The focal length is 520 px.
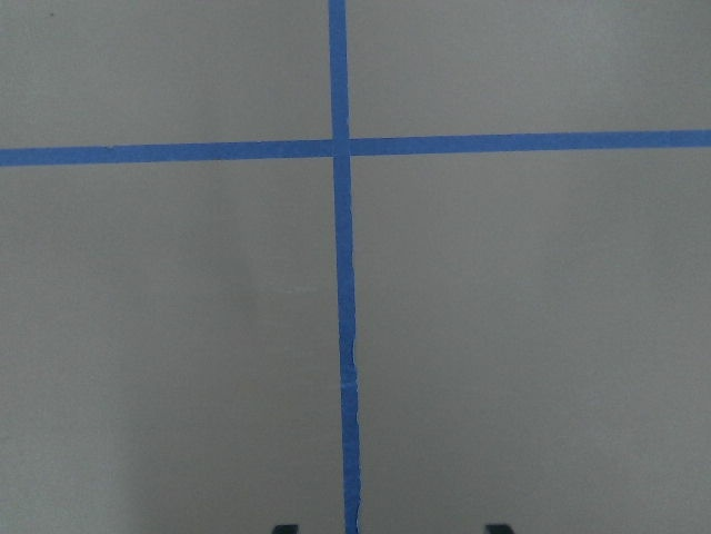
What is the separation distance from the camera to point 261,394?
30.3 centimetres

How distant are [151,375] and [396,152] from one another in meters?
0.193

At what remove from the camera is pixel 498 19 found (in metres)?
0.302

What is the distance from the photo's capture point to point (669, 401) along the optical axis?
308 millimetres

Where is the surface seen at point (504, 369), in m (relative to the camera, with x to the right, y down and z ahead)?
(0.088, 0.060, 0.306)

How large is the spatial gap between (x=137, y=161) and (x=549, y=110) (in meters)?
0.243

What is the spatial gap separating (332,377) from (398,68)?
0.185 meters

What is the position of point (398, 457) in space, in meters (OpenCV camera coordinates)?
(0.025, 0.112, 0.305)

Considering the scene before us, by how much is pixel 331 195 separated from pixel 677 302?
0.215m

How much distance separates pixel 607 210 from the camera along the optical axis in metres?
0.305

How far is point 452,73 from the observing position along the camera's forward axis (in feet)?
0.990

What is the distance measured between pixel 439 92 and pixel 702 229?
177mm

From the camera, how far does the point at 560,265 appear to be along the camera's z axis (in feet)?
1.001

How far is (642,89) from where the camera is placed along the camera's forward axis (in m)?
0.304

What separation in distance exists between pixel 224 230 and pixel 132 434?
0.131 meters

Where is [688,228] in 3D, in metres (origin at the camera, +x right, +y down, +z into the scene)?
(0.198, -0.024, 0.306)

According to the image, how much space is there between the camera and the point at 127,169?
299 mm

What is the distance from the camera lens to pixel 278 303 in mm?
302
